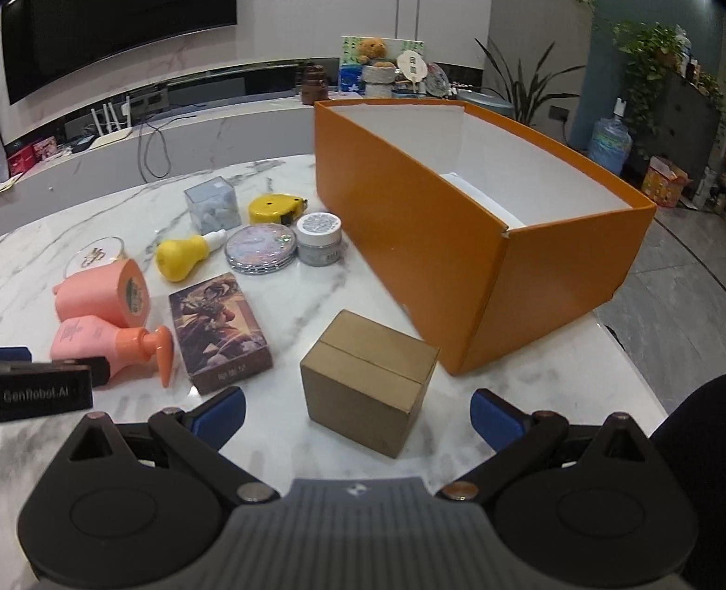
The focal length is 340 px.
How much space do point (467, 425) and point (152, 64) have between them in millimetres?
1771

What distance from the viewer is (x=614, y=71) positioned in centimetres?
148.2

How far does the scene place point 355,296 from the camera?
287mm

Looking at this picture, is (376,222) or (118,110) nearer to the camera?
(376,222)

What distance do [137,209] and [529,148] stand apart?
0.508 meters

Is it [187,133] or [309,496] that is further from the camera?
[187,133]

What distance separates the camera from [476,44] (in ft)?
4.504

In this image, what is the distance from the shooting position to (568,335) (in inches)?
10.27

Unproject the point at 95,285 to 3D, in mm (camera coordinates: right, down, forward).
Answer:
(-204, -10, 210)

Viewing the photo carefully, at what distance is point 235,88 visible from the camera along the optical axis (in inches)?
52.52

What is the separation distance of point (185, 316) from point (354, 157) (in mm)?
188

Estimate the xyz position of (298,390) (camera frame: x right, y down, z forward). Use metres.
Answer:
(-0.042, 0.062, 0.219)

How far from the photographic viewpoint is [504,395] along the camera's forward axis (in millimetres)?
219

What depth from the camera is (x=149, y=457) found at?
7.8 centimetres

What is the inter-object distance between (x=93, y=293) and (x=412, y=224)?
0.790 feet

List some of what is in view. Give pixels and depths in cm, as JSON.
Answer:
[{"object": "silver jar", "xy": [318, 240], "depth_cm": 29.6}, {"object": "picture-printed card box", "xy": [217, 329], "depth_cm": 22.4}, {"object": "small brown cardboard box", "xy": [369, 380], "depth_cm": 15.9}, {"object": "large orange box", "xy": [458, 237], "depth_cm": 18.3}, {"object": "glitter compact", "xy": [263, 248], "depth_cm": 31.3}, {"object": "yellow tape measure", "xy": [274, 209], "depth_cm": 35.2}]

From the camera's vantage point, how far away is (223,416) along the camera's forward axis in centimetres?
10.7

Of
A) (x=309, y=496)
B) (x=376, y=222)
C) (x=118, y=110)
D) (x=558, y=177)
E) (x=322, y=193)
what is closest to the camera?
(x=309, y=496)
